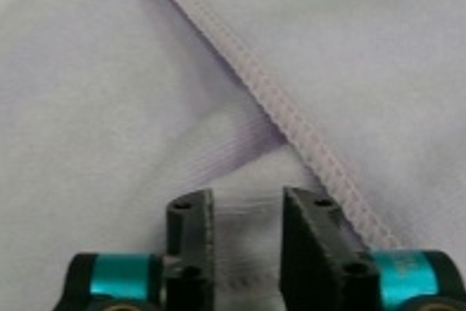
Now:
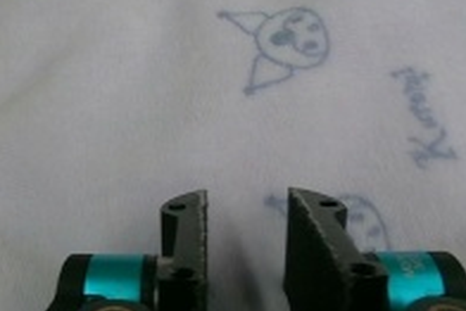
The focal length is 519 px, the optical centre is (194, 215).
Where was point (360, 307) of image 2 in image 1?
on the gripper
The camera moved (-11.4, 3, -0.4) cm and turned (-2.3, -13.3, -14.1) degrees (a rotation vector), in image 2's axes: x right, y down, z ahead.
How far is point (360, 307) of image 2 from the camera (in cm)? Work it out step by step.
Match in image 1: it moves with the camera, so can't triangulate
Depth by eye ~ 7.6 cm
